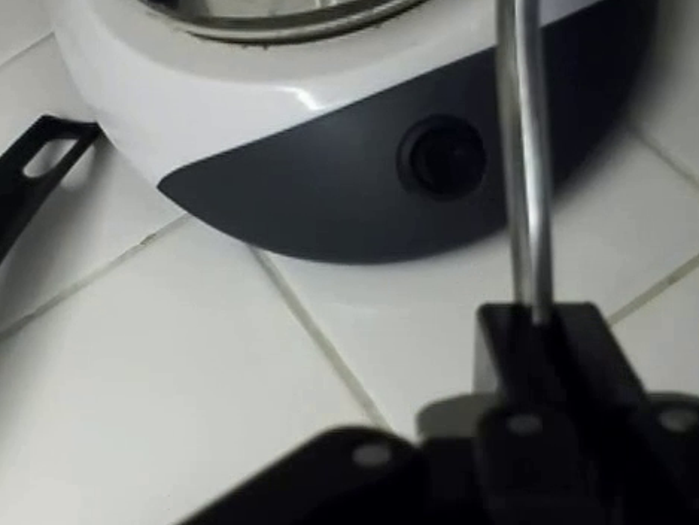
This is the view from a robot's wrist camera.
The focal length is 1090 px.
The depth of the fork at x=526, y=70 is 18.0 centimetres.
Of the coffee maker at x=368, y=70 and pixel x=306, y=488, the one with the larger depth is the coffee maker at x=368, y=70.
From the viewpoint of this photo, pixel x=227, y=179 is 30.9 centimetres away.
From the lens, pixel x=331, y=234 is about 30.4 centimetres away.
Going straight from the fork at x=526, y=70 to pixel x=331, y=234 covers 13.1 centimetres.
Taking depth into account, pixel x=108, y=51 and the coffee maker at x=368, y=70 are 8.3 centimetres apart.
